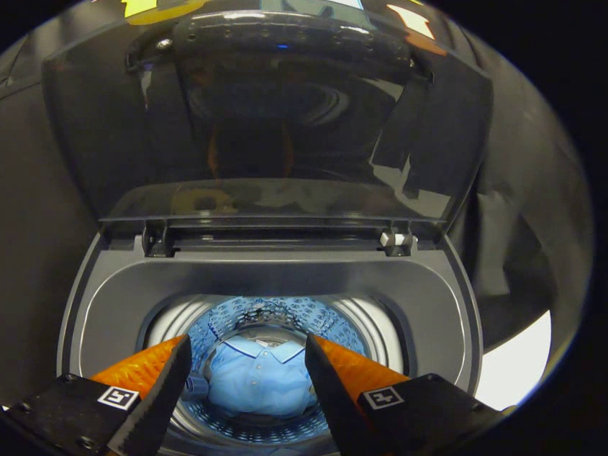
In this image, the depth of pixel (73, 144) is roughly 10.7 cm.
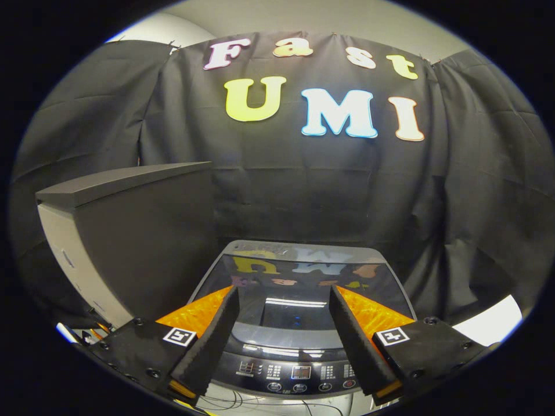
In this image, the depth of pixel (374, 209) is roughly 78.0 cm.
